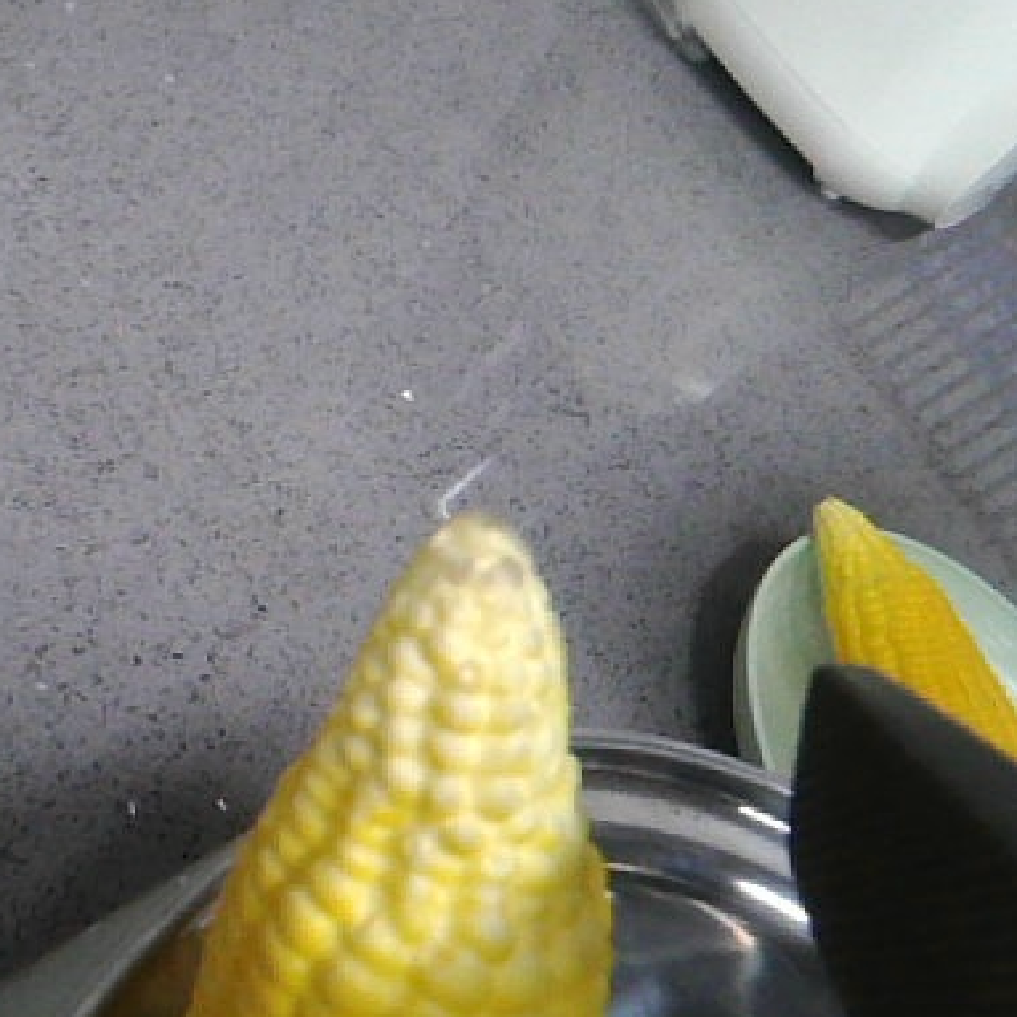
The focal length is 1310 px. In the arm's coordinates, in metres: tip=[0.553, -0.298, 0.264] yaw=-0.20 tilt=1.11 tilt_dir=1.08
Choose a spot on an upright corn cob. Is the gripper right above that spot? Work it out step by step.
Upright corn cob: pixel (410, 922)
Going straight down, the gripper lands at: (121, 923)
Offset right in the image ≈ -0.013 m (measured parallel to the ground, though from here the point appears right of the landing spot)
Offset up in the image ≈ -0.024 m
Image right, in the arm's axes = (cos(yaw), sin(yaw)) = (cos(-0.20), sin(-0.20)) = (0.980, -0.199)
Image up, in the arm's axes = (-sin(yaw), cos(yaw)) = (0.199, 0.980)
Move = offset right × image right + offset up × image up = -0.013 × (0.980, -0.199) + (-0.024) × (0.199, 0.980) = (-0.018, -0.021) m
Goal = tip + move = (0.553, -0.298) + (-0.018, -0.021) = (0.535, -0.319) m
Distance to move = √((-0.018)² + (-0.021)²) = 0.028 m
Lined up (within 0.02 m)? 0.028 ≥ 0.02, so no
